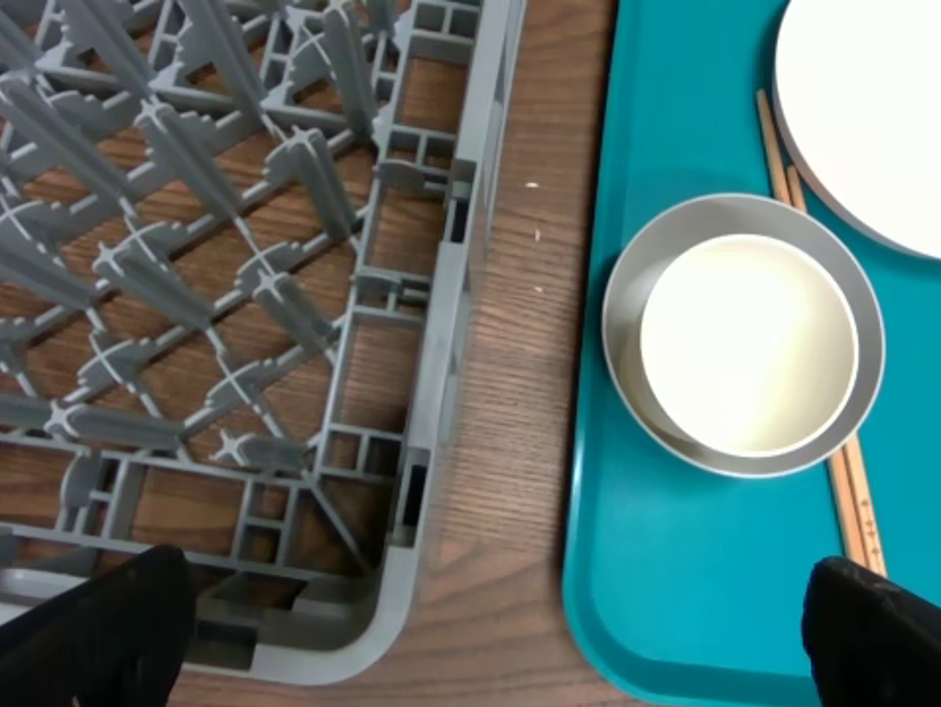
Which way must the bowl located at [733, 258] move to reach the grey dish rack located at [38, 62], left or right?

Left.

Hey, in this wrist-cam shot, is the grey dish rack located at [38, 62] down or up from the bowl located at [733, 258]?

Up.

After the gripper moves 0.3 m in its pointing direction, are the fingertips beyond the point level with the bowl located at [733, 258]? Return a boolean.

True

